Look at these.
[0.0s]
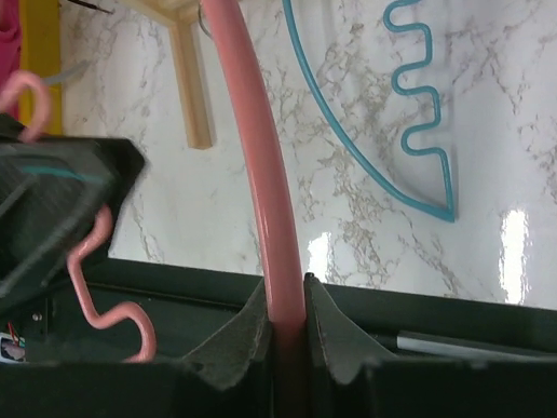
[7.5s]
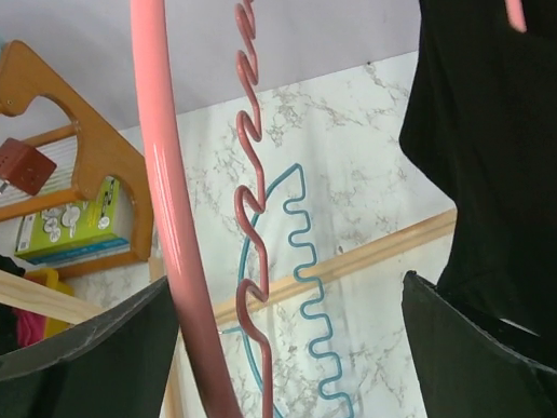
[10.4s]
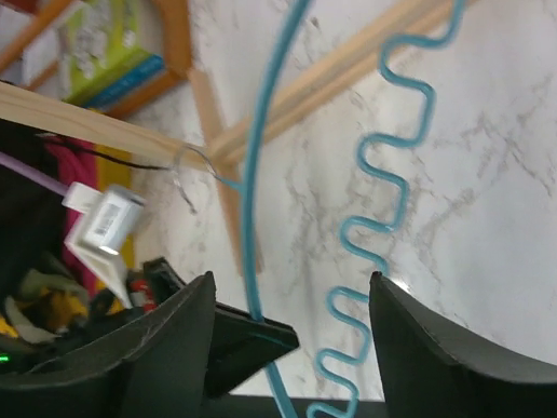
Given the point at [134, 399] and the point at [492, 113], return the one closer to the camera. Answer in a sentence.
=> That would be the point at [134, 399].
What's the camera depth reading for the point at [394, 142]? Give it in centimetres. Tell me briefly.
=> 37.6 centimeters.
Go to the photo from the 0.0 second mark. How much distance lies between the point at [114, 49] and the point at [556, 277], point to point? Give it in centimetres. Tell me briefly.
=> Around 50.1 centimeters, point to point.
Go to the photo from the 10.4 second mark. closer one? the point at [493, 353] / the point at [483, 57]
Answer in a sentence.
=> The point at [493, 353] is in front.
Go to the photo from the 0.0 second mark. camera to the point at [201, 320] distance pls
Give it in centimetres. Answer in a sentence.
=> Its depth is about 44.7 centimeters.
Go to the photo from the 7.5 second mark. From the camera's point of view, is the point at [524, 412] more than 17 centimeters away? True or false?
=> False
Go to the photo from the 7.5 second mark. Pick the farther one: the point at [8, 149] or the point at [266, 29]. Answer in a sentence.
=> The point at [266, 29] lies farther out.
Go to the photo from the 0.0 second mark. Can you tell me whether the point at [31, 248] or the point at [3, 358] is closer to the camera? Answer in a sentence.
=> The point at [31, 248] is closer to the camera.
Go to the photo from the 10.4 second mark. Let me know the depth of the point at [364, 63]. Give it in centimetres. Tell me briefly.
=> Close to 39.5 centimeters.
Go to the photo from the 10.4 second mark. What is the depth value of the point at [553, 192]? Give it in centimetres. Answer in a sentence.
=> That's 29.9 centimeters.
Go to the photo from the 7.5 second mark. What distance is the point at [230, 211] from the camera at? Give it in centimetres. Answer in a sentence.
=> The camera is 69.1 centimeters from the point at [230, 211].
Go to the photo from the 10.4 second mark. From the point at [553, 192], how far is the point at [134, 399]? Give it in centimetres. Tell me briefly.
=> Around 32.2 centimeters, point to point.
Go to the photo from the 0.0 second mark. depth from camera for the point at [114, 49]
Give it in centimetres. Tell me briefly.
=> Around 49.9 centimeters.
